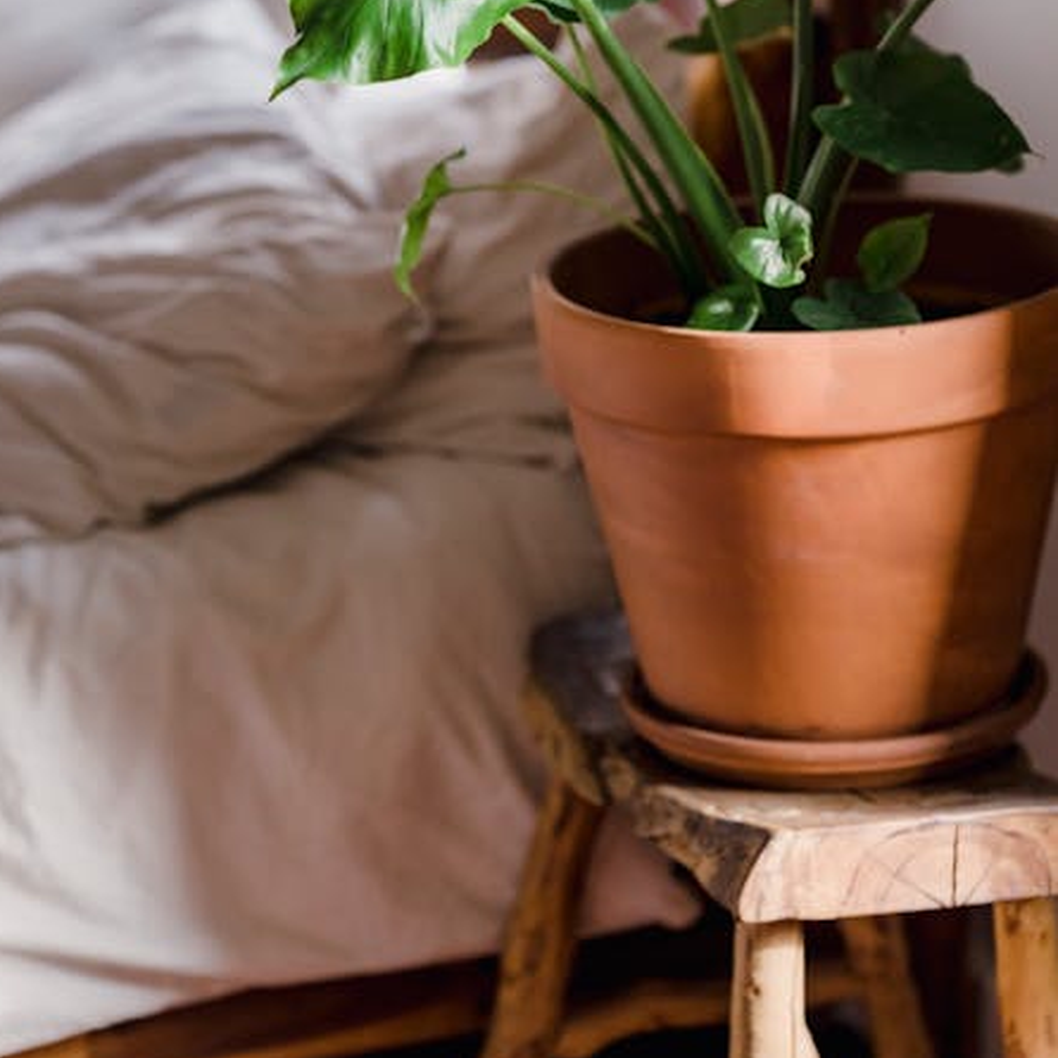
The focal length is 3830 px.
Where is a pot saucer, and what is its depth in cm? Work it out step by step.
Pixel: (840, 754)
Edges: (645, 740), (1030, 716)
Apparent span = √((1030 − 645)² + (740 − 716)²) = 386 px
Real span ≈ 18.6 cm
Depth = focal length × real span ÷ apparent span = 3830 × 18.6 ÷ 386 = 184.6 cm
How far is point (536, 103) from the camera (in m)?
2.289
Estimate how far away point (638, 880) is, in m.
2.161
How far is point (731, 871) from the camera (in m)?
1.782
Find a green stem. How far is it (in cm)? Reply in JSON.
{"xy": [616, 58], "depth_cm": 181.9}
